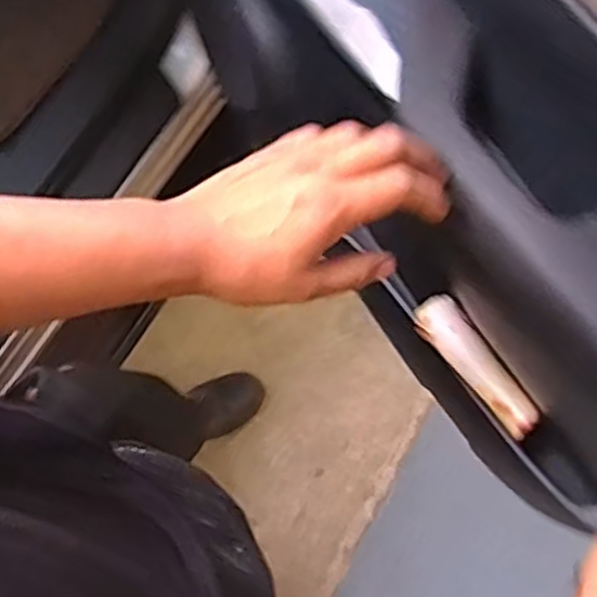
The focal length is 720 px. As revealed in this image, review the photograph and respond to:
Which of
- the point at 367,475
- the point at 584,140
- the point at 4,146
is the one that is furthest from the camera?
the point at 367,475

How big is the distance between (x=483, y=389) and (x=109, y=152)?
2.256 feet

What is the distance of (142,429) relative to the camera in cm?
125.2

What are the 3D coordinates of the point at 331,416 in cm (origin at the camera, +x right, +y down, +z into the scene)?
(6.8, 25.0, 148.2)

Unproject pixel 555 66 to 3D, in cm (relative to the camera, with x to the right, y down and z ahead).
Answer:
(17.4, -15.4, 51.3)

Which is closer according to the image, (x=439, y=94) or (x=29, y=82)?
(x=439, y=94)

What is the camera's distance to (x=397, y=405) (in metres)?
1.47

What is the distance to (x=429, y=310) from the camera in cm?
71.9

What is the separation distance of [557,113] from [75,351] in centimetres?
86.2

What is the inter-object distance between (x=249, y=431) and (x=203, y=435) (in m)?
0.14

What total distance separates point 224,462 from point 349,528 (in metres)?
0.28

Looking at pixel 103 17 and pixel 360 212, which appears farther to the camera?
pixel 103 17

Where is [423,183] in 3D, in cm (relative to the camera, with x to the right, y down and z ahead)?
(7.1, -6.3, 42.3)

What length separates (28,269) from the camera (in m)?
0.35

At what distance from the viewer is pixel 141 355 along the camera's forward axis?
4.924 feet

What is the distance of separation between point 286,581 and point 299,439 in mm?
285

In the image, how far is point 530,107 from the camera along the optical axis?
0.52 metres

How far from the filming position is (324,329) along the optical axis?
4.908ft

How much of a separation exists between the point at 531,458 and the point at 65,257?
1.655 ft

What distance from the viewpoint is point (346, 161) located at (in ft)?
1.35

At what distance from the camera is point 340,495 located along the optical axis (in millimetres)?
1420

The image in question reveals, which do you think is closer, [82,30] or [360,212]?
[360,212]

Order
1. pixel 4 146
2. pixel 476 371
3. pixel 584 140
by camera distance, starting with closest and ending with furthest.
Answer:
pixel 584 140 → pixel 476 371 → pixel 4 146
